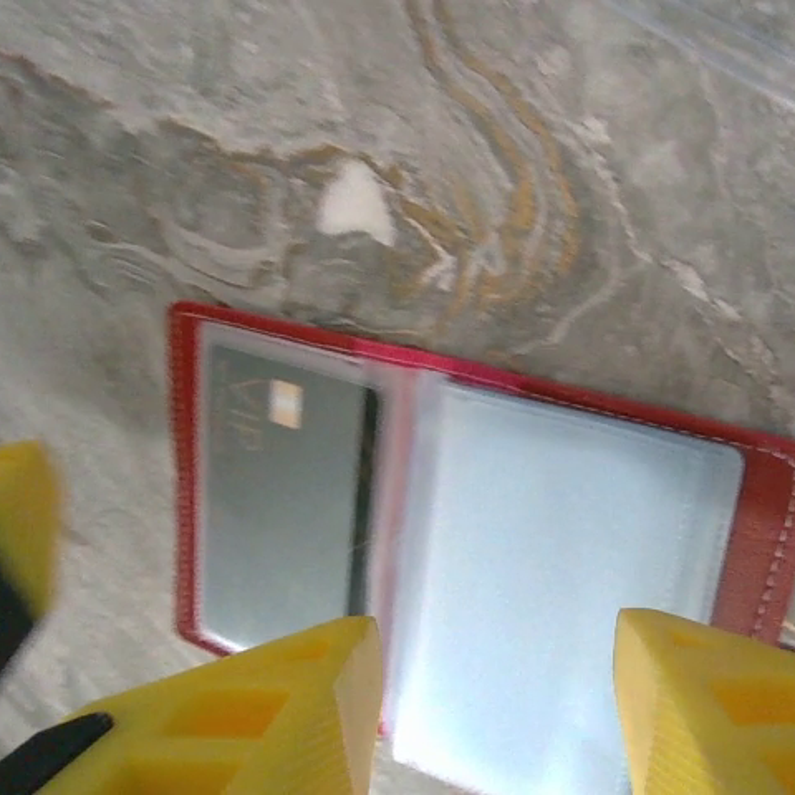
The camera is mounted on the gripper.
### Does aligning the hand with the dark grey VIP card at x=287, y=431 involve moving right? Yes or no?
No.

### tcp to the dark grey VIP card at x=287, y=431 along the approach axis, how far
Around 73 mm forward.

